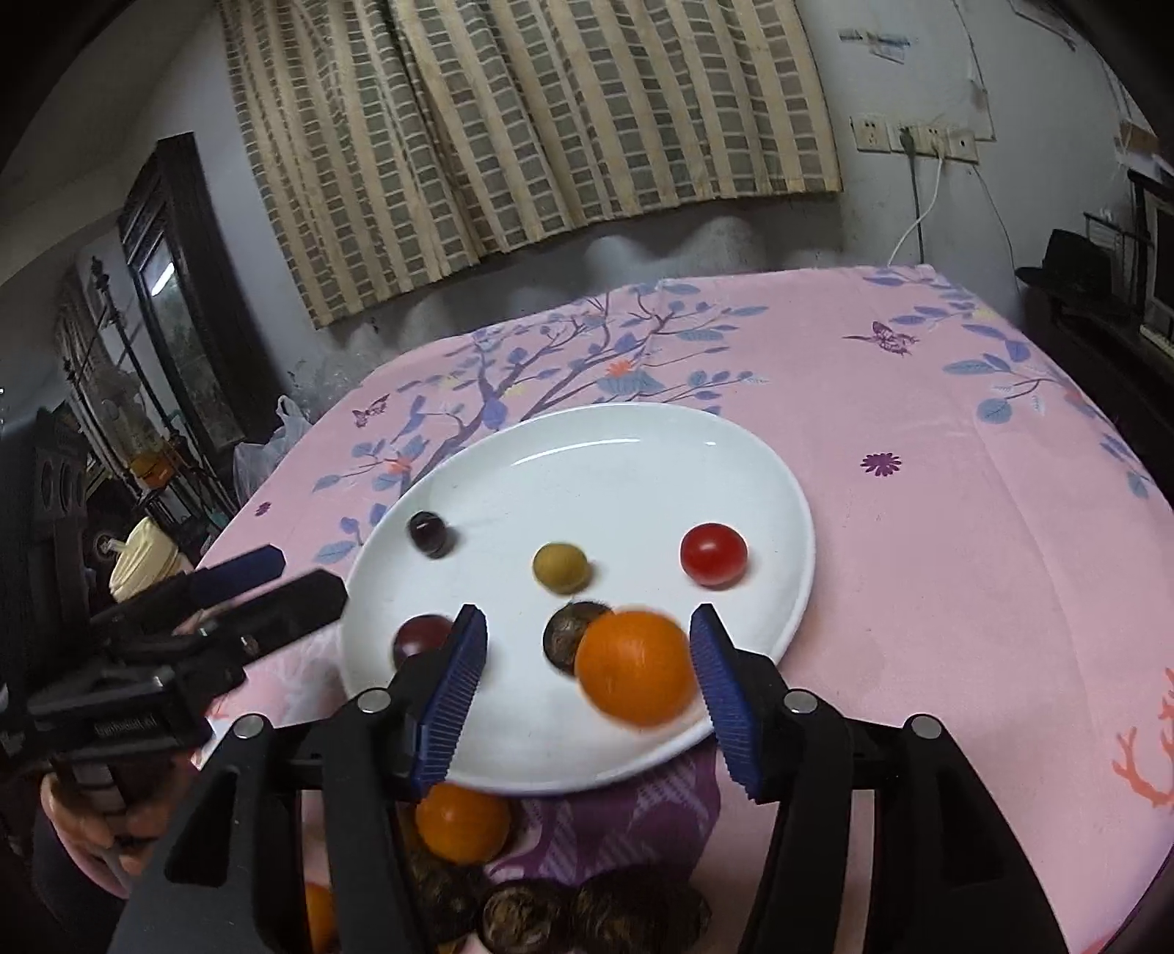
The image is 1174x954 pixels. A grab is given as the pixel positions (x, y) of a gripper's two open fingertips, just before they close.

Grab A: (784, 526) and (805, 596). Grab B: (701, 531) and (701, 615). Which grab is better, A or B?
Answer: B

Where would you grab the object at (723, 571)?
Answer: [[671, 580], [758, 554]]

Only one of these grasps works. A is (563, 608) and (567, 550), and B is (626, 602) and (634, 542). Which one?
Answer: A

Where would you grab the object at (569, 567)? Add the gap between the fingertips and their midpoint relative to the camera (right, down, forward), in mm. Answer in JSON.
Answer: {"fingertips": [[561, 629], [572, 533]], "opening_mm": 64, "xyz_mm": [-12, 40, 235]}

